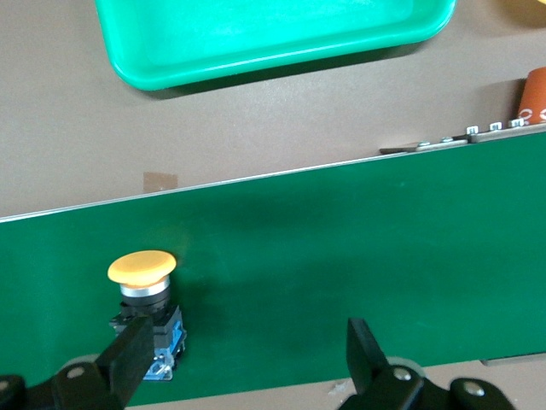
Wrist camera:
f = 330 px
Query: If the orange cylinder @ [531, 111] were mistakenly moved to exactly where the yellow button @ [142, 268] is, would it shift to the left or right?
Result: left
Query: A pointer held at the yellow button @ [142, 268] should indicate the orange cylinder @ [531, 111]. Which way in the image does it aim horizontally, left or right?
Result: right
